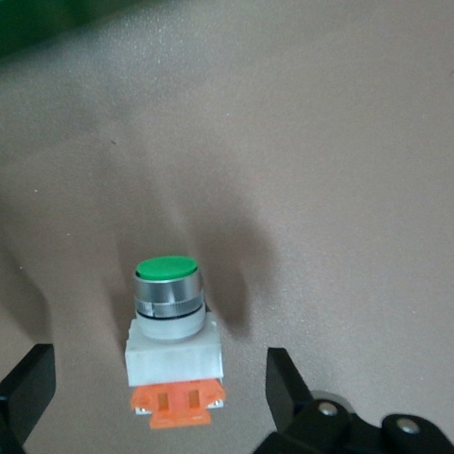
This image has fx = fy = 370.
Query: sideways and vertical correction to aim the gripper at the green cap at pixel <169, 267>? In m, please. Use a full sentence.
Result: The gripper is lined up with the green cap at pixel <169, 267> once it moves 0.005 m right and 0.050 m up.
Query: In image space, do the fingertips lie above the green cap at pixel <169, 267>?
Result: No.
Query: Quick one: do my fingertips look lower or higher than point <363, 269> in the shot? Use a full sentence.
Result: In the shot, the fingertips appear lower than point <363, 269>.
